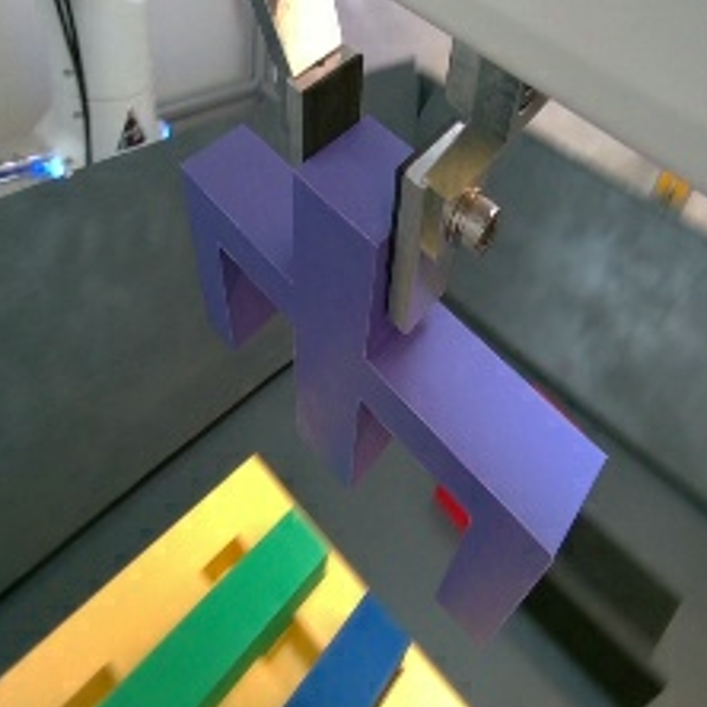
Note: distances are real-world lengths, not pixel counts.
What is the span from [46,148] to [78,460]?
0.350 m

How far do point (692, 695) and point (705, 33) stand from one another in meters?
0.501

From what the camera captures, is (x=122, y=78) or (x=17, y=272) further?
(x=122, y=78)

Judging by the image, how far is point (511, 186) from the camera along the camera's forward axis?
672 millimetres

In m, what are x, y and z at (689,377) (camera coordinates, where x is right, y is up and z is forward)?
(0.375, -0.020, 0.566)

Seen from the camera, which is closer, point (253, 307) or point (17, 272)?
point (253, 307)

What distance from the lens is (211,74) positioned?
3.338 feet

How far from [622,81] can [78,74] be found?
23.24 inches

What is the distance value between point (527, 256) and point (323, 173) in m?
0.570

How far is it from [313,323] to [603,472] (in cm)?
49.8

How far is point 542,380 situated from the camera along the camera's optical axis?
0.621 meters

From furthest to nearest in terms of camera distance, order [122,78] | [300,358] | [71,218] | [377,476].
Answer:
[122,78], [377,476], [71,218], [300,358]

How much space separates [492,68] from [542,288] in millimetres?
580

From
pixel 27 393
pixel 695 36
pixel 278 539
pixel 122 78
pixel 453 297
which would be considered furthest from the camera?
pixel 453 297

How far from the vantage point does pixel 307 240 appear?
141mm

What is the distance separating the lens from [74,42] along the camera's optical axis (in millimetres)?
501

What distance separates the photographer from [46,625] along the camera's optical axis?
1.182 ft

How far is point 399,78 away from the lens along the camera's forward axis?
2.348 feet

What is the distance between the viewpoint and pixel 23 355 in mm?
377

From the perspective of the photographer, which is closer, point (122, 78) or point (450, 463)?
point (450, 463)

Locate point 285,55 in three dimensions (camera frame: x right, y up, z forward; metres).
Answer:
(-0.017, 0.055, 0.123)

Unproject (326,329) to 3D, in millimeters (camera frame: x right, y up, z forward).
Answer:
(-8, 5, 153)

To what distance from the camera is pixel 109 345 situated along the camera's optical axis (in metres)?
0.421
